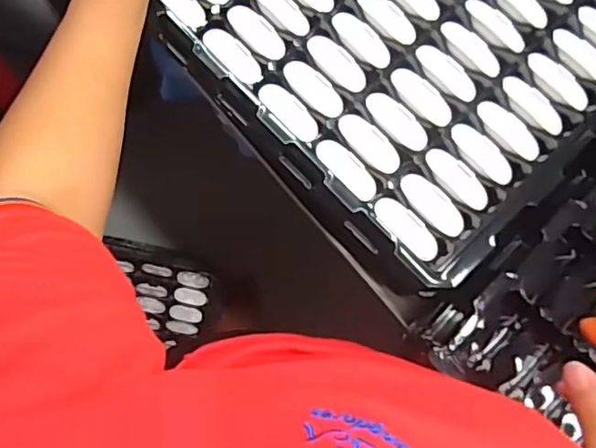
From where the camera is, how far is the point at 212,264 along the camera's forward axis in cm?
126.5

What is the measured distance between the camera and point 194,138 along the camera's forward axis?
1.162 m

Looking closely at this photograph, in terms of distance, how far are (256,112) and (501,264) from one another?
9.50 inches

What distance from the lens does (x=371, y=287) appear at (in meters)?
0.601

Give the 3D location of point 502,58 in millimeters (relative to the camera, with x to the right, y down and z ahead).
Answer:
(172, -149, 549)

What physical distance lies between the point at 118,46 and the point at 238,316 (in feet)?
3.072

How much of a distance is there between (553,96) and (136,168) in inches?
32.85

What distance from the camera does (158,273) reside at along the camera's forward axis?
1.128 metres

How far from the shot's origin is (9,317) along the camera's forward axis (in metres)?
0.191

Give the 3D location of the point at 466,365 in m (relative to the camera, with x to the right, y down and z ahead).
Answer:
(0.125, 0.107, 0.517)

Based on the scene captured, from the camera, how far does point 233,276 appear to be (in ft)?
4.145

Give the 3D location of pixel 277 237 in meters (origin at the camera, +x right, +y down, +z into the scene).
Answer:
(-0.054, 0.019, 1.222)

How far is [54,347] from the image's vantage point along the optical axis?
0.179m

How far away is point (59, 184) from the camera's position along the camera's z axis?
33.8 cm

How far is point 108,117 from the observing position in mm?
387
